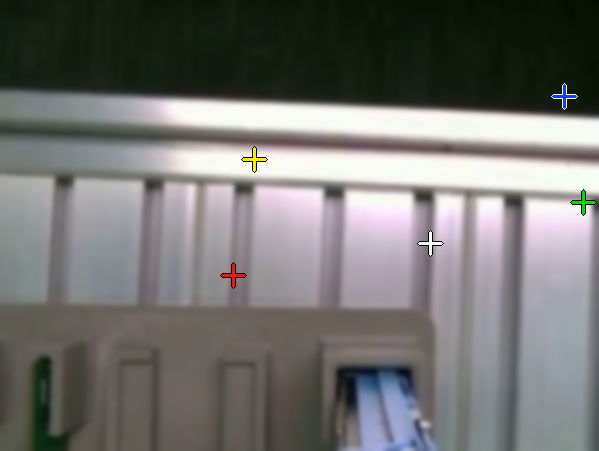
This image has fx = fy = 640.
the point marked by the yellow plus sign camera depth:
284 mm.
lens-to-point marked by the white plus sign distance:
279 mm.
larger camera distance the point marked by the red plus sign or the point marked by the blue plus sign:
The point marked by the blue plus sign.
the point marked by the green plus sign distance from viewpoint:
275 mm.
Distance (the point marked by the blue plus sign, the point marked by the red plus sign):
967 mm.
